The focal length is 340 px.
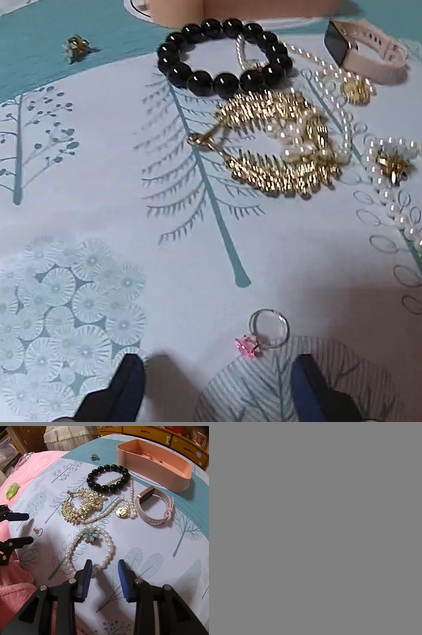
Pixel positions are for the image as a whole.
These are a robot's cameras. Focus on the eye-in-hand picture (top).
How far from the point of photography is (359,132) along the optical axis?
0.601 feet

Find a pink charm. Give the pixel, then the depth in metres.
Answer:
(266,332), 0.127 metres

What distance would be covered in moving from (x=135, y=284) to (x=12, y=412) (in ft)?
0.268

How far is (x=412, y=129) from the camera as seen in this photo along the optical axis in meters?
0.187

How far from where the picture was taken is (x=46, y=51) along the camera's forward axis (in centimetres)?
24.7

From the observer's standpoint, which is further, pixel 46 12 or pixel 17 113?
pixel 46 12

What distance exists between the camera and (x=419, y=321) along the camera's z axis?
0.414ft

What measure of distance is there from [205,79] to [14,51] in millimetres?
210

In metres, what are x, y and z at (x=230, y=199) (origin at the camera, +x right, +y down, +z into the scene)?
(0.009, -0.005, 0.158)

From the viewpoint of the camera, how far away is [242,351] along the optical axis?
0.123 metres

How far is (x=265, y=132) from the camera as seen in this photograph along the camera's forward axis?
0.589ft

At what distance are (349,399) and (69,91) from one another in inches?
9.20

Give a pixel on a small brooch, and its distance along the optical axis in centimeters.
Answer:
(76, 48), 22.5 centimeters

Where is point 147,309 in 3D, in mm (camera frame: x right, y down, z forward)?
(-27, 40, 134)

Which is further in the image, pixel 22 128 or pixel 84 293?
pixel 22 128

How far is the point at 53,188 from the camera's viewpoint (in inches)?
6.59

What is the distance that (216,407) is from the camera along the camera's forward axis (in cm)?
11.2

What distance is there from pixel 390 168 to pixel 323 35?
0.143 m

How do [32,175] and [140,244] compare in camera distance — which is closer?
[140,244]
